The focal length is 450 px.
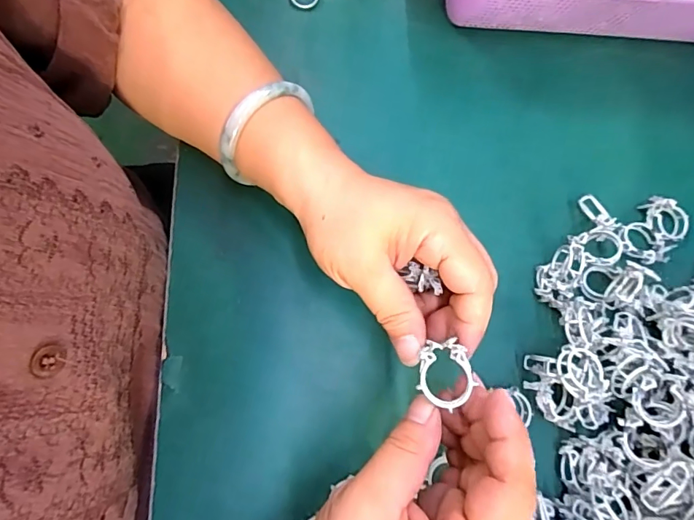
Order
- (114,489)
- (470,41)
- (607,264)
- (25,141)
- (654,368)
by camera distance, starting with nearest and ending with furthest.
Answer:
(25,141) < (114,489) < (654,368) < (607,264) < (470,41)

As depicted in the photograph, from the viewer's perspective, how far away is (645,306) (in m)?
0.296

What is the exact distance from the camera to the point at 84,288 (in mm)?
195

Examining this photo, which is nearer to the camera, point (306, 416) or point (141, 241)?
point (141, 241)

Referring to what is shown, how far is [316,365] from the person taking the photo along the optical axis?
29.0 centimetres

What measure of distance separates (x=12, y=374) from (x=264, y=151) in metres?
0.147

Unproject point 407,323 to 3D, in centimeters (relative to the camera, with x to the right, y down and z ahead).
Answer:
(2.9, 3.1, 22.7)

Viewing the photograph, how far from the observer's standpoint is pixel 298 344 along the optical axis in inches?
11.49

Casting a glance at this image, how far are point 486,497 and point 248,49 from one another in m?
0.255

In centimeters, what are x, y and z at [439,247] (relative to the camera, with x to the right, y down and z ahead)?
(4.3, -0.6, 21.4)

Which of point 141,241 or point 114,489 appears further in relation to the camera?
point 141,241

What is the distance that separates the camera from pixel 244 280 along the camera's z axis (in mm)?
295

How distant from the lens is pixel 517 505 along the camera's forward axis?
0.179 metres

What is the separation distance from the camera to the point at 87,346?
7.65 inches

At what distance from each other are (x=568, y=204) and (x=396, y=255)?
181 mm

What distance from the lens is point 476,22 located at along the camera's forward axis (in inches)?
13.16

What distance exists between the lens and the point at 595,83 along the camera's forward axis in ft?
1.171

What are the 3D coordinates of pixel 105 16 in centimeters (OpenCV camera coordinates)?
(-12.8, -12.9, 22.3)

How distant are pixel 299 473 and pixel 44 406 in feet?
0.493

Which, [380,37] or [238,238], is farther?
[380,37]

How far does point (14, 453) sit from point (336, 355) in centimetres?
16.9

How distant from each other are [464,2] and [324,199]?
0.187 metres

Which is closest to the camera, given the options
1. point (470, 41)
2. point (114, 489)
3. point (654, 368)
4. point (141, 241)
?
point (114, 489)
